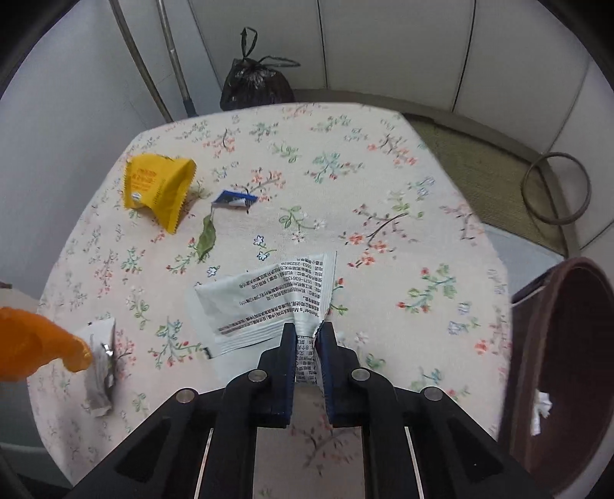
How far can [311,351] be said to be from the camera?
0.131 meters

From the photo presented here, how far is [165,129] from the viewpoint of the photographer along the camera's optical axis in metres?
0.281

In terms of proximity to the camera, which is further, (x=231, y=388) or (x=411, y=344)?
(x=411, y=344)

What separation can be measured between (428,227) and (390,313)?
0.264ft

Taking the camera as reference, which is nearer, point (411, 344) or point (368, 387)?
point (368, 387)

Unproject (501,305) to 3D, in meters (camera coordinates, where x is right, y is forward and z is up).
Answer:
(0.156, 0.144, -0.029)

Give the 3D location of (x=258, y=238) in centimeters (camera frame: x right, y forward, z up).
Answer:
(-4.1, 19.0, 2.6)

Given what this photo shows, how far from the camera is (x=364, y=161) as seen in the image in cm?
21.2

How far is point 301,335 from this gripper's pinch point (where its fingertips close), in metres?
0.006

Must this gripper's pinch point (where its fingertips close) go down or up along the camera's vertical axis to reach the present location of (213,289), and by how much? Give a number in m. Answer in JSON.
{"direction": "up", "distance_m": 0.022}

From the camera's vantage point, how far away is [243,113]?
0.887ft

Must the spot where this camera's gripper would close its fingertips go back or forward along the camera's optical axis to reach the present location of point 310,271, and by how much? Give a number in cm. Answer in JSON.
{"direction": "forward", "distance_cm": 2.2}

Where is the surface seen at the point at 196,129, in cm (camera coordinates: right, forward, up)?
(-16.0, 26.8, 20.0)

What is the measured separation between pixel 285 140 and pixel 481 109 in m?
0.672

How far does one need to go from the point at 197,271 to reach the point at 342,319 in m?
0.123

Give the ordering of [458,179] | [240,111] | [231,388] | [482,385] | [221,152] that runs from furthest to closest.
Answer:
[458,179], [240,111], [221,152], [482,385], [231,388]

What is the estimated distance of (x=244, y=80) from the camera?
17.72 inches

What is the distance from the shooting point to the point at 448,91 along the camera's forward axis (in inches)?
17.63

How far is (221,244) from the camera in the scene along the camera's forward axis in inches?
7.52

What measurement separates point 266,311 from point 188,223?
0.127 m

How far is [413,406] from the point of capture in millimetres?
63

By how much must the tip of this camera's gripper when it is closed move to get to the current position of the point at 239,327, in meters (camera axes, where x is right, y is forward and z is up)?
(-0.048, 0.025, -0.003)

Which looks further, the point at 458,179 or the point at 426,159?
the point at 458,179

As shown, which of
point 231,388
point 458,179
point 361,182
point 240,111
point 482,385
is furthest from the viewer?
point 458,179

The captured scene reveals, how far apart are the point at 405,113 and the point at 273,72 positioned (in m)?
0.422

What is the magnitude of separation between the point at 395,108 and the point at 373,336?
0.735m

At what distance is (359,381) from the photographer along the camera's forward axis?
72 mm
